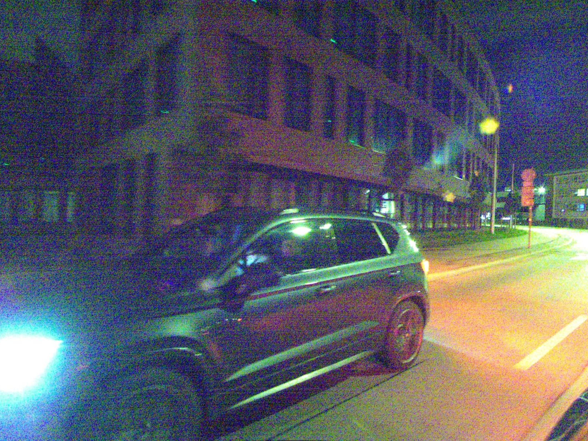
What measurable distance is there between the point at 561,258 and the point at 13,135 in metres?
54.1

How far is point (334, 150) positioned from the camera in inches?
689

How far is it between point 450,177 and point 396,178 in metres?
13.3

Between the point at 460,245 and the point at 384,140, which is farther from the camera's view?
the point at 384,140

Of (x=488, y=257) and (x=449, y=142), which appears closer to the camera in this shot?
(x=488, y=257)

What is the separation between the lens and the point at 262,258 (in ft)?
13.2

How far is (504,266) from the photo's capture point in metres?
11.5

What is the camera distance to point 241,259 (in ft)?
14.0

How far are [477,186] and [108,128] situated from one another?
24.7 m

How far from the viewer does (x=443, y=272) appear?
9.29m

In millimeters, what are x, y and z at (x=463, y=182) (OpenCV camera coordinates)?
(14421, -3100, 30900)

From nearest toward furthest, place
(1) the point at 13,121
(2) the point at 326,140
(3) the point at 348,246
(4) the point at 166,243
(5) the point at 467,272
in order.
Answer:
(3) the point at 348,246, (4) the point at 166,243, (5) the point at 467,272, (2) the point at 326,140, (1) the point at 13,121

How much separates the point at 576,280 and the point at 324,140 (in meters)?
10.9

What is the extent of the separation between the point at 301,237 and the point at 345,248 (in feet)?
1.36

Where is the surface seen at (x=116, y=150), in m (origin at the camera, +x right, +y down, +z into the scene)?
(-9.22, -3.51, 18.98)

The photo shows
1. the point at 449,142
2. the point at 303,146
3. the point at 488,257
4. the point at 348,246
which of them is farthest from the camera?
the point at 449,142

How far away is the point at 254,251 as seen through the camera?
401cm

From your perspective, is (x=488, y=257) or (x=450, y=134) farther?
(x=450, y=134)

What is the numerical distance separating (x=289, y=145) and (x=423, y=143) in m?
13.0

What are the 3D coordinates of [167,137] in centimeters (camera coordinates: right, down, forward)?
(-487, -306, 1405)

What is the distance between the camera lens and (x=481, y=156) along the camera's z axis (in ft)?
119

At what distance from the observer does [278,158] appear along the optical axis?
1559 cm

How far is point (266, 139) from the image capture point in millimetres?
14696
